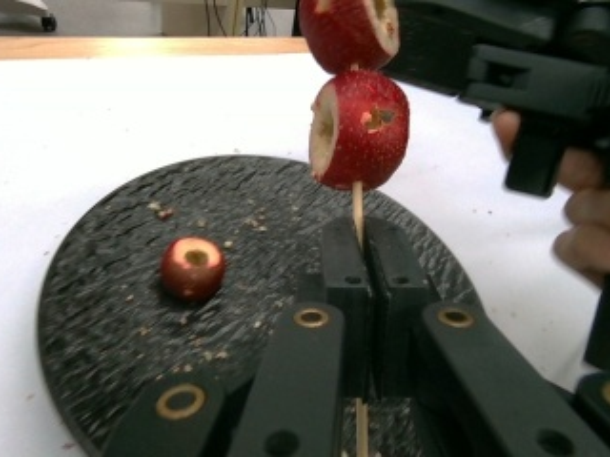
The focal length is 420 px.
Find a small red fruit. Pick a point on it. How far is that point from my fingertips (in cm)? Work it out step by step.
Where the fingertips would meet: at (352, 256), depth ≈ 11.4 cm
Small red fruit: at (359, 126), depth ≈ 8.5 cm
Forward = object depth - fingertip depth = 8.5 - 11.4 = -2.9 cm
Right of the fingertips ≈ -0.1 cm
Down from the fingertips ≈ -2.8 cm
Total distance = √(forward² + right² + down²) = √((-2.9)² + (-0.1)² + (-2.8)²) = 4.0 cm
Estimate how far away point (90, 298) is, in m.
0.17
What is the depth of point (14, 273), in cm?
19.1
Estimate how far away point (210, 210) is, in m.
0.24
